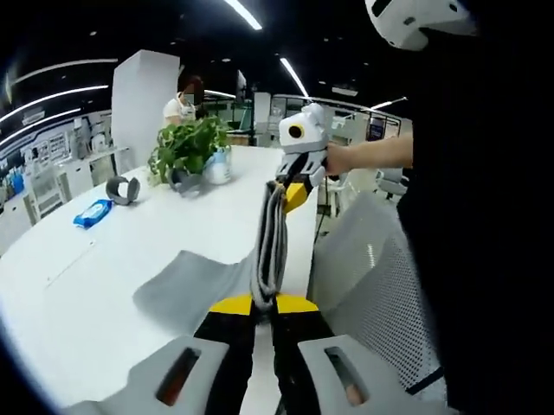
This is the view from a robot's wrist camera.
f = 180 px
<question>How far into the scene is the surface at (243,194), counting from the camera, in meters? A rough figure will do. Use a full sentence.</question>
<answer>The camera is separated from the surface at (243,194) by 0.70 meters.</answer>
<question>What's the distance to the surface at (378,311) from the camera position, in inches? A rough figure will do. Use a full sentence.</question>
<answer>Measured from the camera, the surface at (378,311) is 7 inches away.</answer>
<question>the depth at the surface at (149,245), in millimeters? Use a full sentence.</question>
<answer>The camera is separated from the surface at (149,245) by 388 millimeters.</answer>
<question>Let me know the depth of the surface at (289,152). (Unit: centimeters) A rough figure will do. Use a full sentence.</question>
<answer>From where the picture was taken, the surface at (289,152) is about 32 centimeters away.</answer>
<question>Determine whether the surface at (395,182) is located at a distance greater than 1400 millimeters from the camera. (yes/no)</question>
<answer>Yes.</answer>
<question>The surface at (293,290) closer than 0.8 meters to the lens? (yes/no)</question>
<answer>Yes.</answer>
